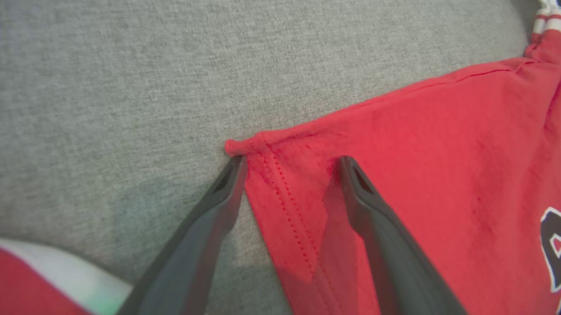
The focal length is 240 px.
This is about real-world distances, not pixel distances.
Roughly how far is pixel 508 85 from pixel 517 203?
0.080 meters

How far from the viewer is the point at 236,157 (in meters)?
0.086

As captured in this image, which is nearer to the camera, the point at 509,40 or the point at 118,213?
the point at 118,213

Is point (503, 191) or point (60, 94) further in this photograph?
point (503, 191)

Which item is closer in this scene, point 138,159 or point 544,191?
point 138,159

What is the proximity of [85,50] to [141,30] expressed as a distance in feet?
0.061

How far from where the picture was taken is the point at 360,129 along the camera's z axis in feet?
0.358

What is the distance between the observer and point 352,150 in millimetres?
107

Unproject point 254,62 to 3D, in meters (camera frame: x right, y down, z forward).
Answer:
(-0.010, -0.037, 0.092)

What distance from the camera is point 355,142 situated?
10.8 cm

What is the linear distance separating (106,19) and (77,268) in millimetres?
79

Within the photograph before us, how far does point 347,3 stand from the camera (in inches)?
4.38

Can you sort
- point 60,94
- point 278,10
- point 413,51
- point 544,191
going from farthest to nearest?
1. point 544,191
2. point 413,51
3. point 278,10
4. point 60,94

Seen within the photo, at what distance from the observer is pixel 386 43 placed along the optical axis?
0.383 feet

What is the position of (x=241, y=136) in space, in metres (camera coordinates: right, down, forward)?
(-0.014, -0.008, 0.088)

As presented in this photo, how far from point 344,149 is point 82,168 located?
0.096m

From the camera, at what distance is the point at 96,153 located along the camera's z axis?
0.235 ft

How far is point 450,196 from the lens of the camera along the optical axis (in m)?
0.127

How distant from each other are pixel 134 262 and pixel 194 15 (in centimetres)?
8.8

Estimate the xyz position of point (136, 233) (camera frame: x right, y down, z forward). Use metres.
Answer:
(-0.044, 0.024, 0.073)

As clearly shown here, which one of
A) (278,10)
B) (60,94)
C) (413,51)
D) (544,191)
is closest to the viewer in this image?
(60,94)

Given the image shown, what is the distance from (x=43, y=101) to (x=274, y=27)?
3.30 inches

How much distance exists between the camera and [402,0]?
4.87 inches
